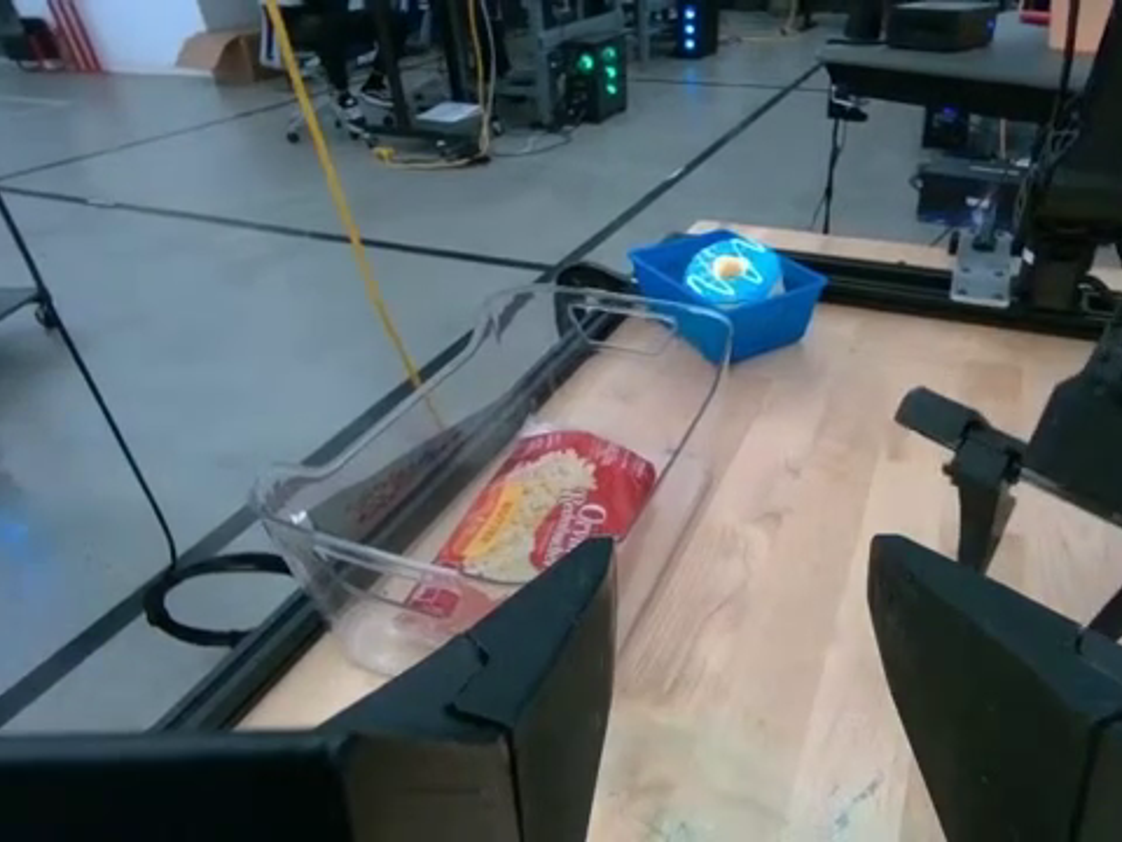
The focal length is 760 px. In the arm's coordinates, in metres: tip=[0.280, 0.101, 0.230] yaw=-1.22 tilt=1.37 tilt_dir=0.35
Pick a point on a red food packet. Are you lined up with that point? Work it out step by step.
Red food packet: pixel (566, 489)
Spot straight below the gripper: below the image
Gap right in the image ≈ -0.075 m
Gap up in the image ≈ 0.286 m
Image right, in the arm's axes = (cos(yaw), sin(yaw)) = (cos(-1.22), sin(-1.22)) = (0.344, -0.939)
Image up, in the arm's axes = (-sin(yaw), cos(yaw)) = (0.939, 0.344)
Move = gap right × image right + gap up × image up = -0.075 × (0.344, -0.939) + 0.286 × (0.939, 0.344) = (0.243, 0.169) m
Target = tip + move = (0.280, 0.101) + (0.243, 0.169) = (0.523, 0.270) m
Length of the move = √(0.243² + 0.169²) = 0.296 m
Lined up (within 0.02 m)? 0.296 ≥ 0.02, so no
